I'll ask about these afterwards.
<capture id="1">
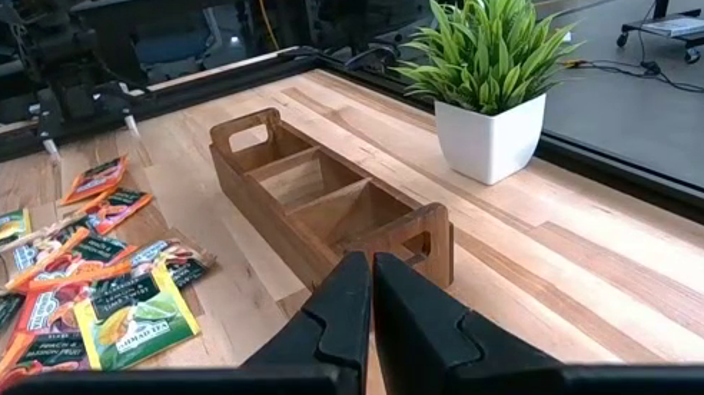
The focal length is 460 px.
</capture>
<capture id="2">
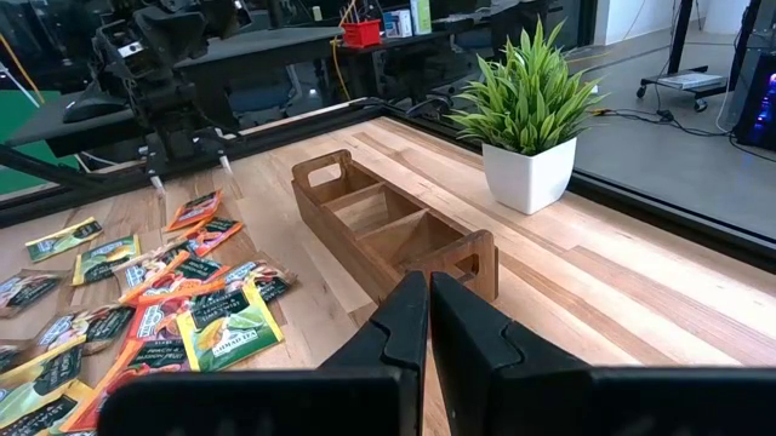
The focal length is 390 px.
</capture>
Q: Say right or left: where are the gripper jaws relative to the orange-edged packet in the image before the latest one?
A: Right.
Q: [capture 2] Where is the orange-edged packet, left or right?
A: Left.
